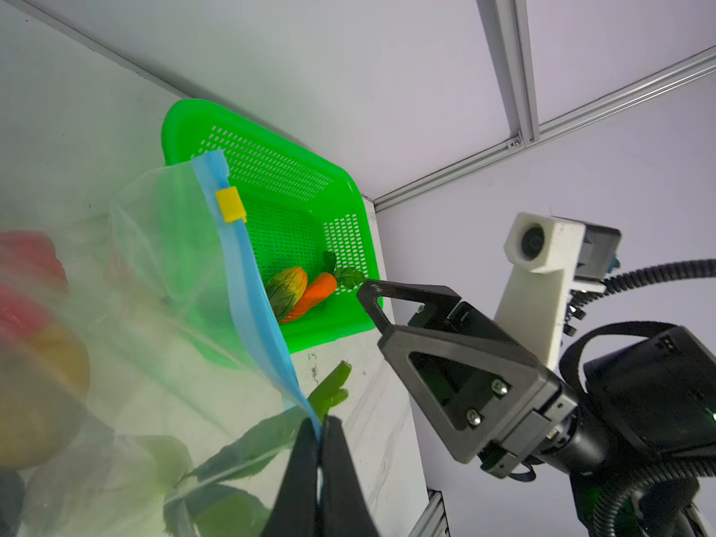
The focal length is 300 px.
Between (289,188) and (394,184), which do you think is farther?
(394,184)

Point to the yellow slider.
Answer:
(230,205)

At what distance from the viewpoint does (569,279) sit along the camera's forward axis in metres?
0.19

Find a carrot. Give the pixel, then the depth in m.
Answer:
[314,292], 0.489 m

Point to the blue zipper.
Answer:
[244,260]

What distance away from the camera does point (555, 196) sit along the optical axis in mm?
718

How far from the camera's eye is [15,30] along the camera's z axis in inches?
9.64

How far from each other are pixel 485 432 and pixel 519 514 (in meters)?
0.74

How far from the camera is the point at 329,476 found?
0.230 ft

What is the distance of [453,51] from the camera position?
0.47 meters

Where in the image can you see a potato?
(17, 395)

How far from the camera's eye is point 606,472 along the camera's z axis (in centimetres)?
22.0

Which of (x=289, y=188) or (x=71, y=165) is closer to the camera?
(x=71, y=165)

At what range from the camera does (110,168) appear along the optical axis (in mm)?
292

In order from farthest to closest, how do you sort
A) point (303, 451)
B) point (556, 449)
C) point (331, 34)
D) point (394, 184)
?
point (394, 184) → point (331, 34) → point (556, 449) → point (303, 451)

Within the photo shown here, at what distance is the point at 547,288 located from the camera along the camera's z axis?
0.20m

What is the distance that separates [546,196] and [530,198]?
0.097 feet

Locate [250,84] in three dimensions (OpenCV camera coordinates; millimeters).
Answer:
(-162, -256, 430)

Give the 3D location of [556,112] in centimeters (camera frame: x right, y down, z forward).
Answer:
(40.6, -30.5, 68.0)

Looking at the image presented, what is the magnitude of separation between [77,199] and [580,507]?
0.47m
